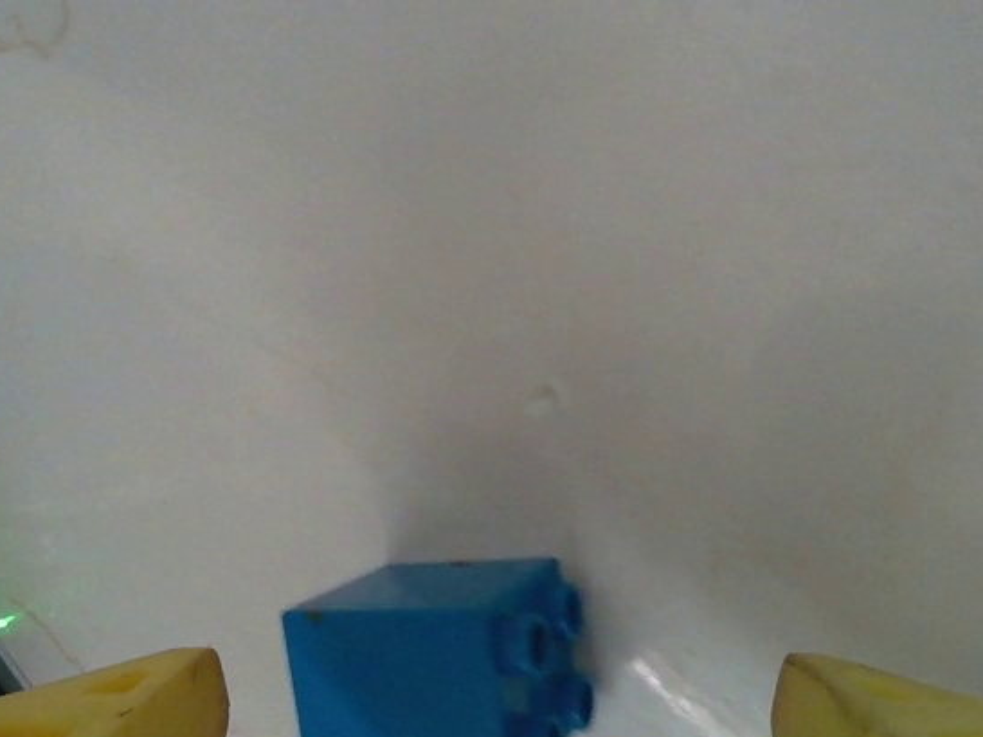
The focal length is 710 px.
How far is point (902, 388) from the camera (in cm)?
10.3
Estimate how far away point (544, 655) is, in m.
0.108
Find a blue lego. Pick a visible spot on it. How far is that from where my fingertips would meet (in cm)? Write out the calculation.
Where the fingertips would meet: pixel (501, 685), depth ≈ 9.4 cm
Blue lego: pixel (441, 689), depth ≈ 10.4 cm
Ahead = object depth − fingertip depth = 10.4 − 9.4 = 1.0 cm
Right of the fingertips ≈ -0.9 cm
Down from the fingertips ≈ 0.4 cm
Total distance = √(ahead² + right² + down²) = √(1.0² + (-0.9)² + 0.4²) = 1.4 cm
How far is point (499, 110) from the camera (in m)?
0.127
